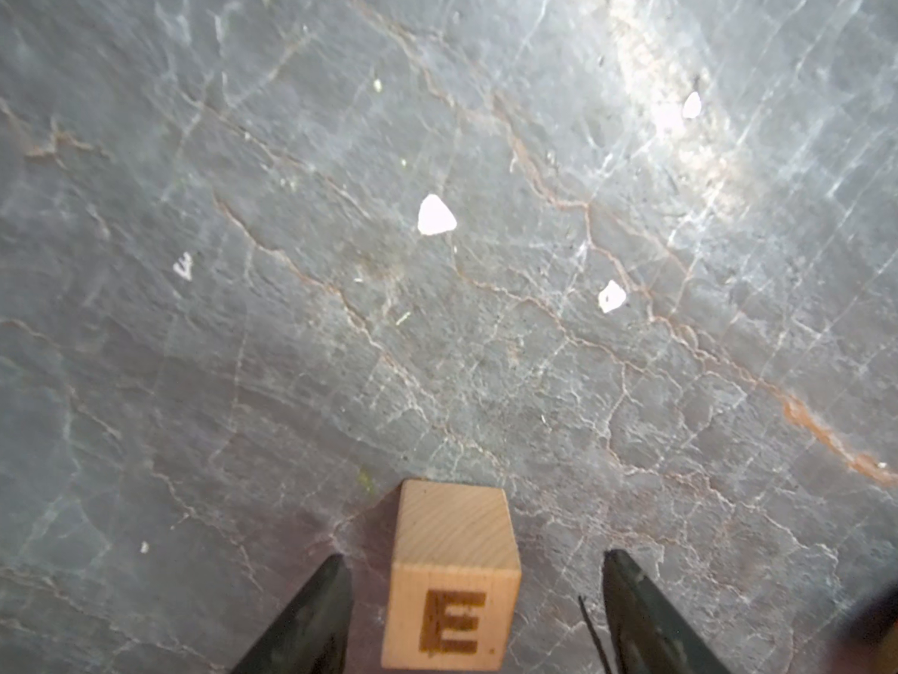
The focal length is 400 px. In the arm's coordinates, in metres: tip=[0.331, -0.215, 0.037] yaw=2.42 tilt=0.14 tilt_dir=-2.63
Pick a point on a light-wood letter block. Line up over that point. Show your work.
Light-wood letter block: pixel (455, 567)
Spot straight below the gripper: (477, 572)
Gap right in the image: about -0.005 m
Gap up in the image: about 0.003 m
Image right, in the arm's axes = (cos(yaw), sin(yaw)) = (cos(2.42), sin(2.42)) = (-0.751, 0.661)
Image up, in the arm's axes = (-sin(yaw), cos(yaw)) = (-0.661, -0.751)
Move = gap right * image right + gap up * image up = -0.005 * (-0.751, 0.661) + 0.003 * (-0.661, -0.751) = (0.002, -0.006) m
New position = tip + move = (0.331, -0.215) + (0.002, -0.006) = (0.333, -0.221) m
Distance to move = sqrt(0.002^2 + (-0.006)^2) = 0.006 m
Lined up already (within 0.02 m)? 0.006 < 0.02, so yes
